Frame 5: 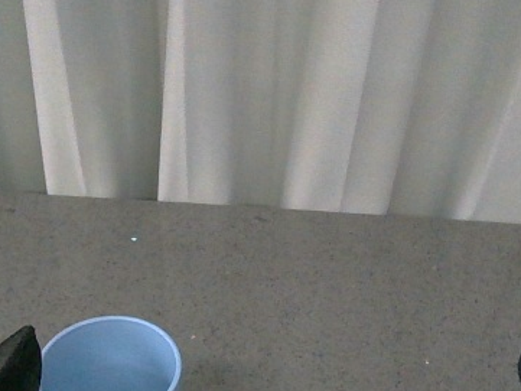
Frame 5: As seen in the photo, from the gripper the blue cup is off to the left.
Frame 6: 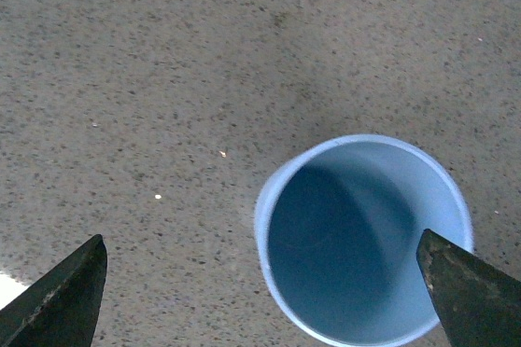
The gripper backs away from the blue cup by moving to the left.
